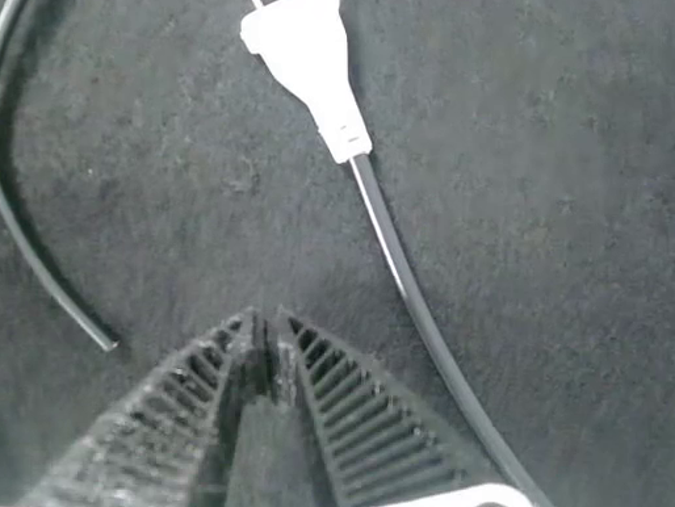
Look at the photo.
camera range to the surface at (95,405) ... 5.5 inches
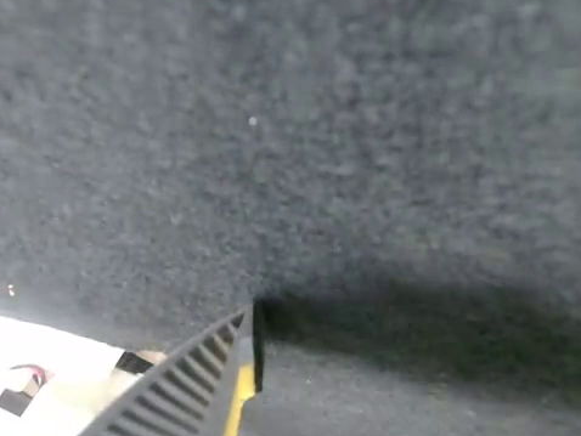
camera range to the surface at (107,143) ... 3.8 inches
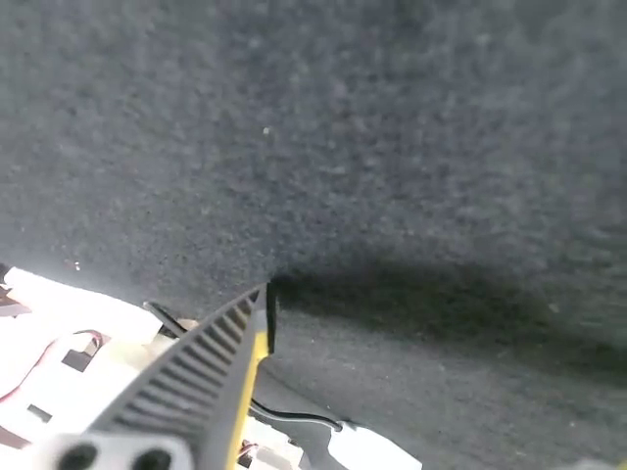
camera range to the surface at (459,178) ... 2.6 inches
